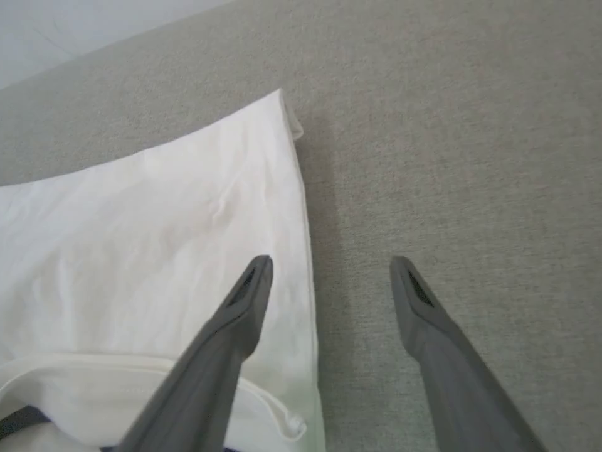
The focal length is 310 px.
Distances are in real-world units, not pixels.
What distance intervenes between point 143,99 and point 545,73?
311 mm

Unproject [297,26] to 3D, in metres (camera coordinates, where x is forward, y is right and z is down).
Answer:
(0.270, -0.003, -0.175)

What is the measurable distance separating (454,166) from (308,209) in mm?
87

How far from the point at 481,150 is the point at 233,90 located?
18.8 cm

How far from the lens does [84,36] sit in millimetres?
525

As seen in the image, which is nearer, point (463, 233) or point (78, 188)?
point (463, 233)

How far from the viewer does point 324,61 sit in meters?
0.235

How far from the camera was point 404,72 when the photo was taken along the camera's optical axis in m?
0.207

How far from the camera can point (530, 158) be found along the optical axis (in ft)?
0.511

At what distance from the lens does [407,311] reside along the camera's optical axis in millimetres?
85

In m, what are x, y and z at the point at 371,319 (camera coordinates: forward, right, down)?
(0.152, 0.035, 0.047)

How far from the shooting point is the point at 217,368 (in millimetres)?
69

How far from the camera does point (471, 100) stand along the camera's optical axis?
0.595 ft

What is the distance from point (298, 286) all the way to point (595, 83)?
0.690 feet

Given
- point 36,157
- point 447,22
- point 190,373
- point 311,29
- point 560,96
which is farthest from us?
point 36,157

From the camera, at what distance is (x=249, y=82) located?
24.8 centimetres

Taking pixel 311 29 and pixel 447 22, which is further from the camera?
pixel 311 29

